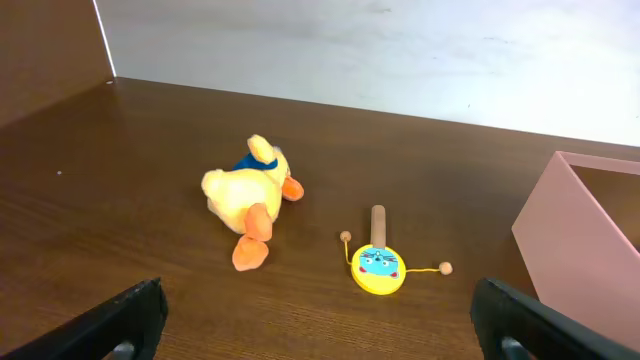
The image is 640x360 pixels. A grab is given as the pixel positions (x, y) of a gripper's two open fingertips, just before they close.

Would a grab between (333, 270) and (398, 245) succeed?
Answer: Yes

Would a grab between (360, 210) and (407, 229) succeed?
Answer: No

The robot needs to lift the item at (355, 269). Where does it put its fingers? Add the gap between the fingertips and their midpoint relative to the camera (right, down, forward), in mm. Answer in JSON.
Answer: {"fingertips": [[336, 257], [416, 265]], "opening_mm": 76, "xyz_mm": [53, 77, 311]}

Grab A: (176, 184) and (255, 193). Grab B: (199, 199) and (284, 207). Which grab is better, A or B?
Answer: B

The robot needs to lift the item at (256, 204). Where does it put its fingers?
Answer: [[225, 158], [293, 170]]

